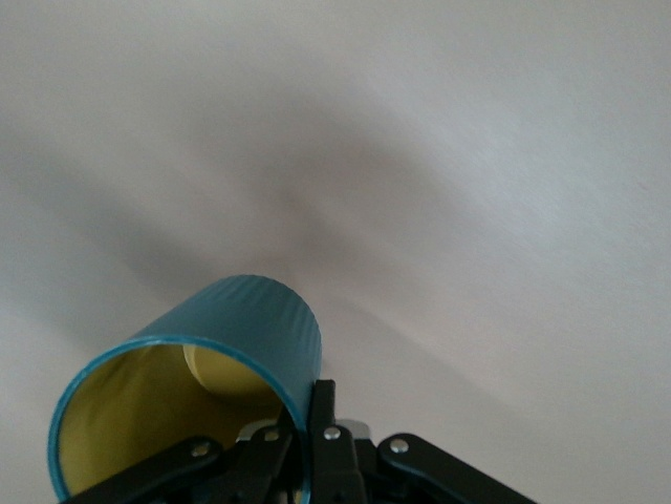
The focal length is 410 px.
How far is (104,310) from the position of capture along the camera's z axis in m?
0.292

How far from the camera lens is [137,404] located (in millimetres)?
179

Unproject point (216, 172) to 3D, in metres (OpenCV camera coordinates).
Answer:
(-0.076, -0.051, 0.254)

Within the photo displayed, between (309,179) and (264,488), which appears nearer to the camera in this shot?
(264,488)

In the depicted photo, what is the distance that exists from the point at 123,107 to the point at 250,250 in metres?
0.120

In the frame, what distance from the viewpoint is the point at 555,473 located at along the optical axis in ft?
0.859

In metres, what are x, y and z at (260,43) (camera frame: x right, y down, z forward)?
(-0.045, -0.121, 0.232)

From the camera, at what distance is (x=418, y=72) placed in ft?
0.728

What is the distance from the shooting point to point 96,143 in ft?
0.863

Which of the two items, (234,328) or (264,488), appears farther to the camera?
(234,328)

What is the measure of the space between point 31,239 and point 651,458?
1.434ft

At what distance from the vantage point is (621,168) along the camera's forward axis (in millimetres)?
216

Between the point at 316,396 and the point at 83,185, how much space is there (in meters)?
0.230

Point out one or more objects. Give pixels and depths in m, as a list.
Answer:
- cup [225,336]: 0.129 m

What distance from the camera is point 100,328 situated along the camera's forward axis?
29.6 cm

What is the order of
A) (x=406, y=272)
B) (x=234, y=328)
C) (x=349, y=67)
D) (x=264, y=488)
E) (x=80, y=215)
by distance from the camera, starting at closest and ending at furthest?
(x=264, y=488) < (x=234, y=328) < (x=349, y=67) < (x=406, y=272) < (x=80, y=215)

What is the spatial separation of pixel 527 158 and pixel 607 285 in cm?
8.7

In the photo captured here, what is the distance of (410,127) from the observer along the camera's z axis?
229 mm
